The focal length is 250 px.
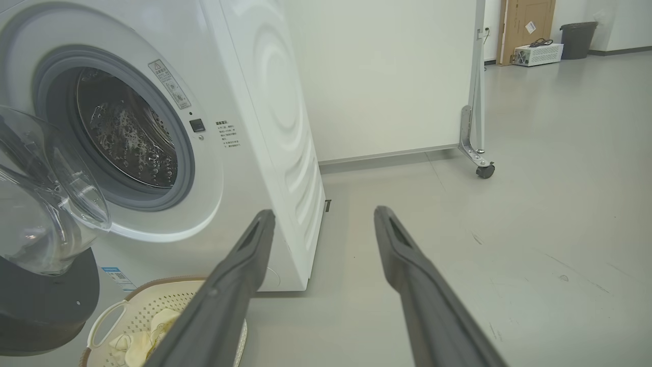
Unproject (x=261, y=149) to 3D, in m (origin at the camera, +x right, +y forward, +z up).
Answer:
(-0.113, 0.449, 0.058)

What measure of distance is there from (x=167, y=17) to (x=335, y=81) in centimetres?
68.1

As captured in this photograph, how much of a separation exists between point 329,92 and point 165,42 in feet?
2.231

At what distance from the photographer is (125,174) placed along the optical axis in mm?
561

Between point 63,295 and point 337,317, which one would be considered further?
point 337,317

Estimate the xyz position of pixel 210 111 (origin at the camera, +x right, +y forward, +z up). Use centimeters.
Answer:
(-18.0, 39.5, 11.0)

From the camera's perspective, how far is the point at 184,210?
1.781 feet

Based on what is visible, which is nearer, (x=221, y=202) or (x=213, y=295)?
(x=213, y=295)

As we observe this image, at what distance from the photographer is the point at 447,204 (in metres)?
0.835

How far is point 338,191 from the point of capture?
1033mm

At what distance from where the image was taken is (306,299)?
0.625 metres

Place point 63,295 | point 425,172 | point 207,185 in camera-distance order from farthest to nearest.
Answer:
point 425,172
point 207,185
point 63,295

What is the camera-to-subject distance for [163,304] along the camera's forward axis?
0.597 metres

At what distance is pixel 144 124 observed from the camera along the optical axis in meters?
0.524

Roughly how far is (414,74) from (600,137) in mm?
834

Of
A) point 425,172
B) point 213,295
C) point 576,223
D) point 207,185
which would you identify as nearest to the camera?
point 213,295

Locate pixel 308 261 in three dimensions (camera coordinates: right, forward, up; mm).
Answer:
(-42, 655, -205)

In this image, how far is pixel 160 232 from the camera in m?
0.585

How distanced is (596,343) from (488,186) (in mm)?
532

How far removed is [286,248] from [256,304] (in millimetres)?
216

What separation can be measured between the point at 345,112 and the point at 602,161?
0.941 m

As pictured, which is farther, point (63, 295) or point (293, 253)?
point (293, 253)

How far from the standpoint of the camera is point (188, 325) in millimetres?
63
